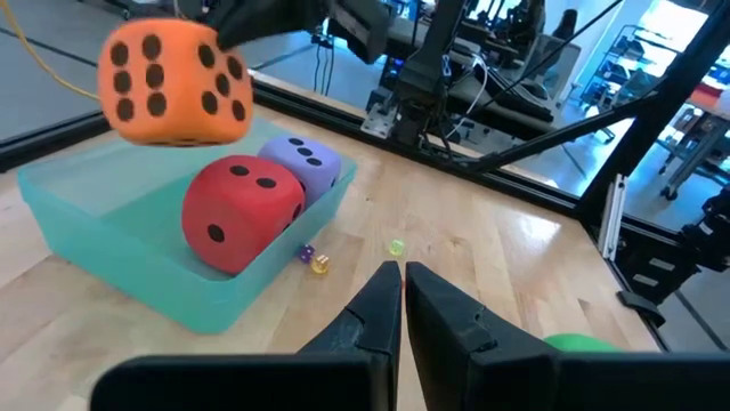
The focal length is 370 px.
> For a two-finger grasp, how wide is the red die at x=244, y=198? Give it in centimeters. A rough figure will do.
10 centimetres
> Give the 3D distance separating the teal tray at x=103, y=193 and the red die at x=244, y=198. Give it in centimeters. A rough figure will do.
17 centimetres
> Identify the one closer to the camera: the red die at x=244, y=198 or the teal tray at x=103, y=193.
the red die
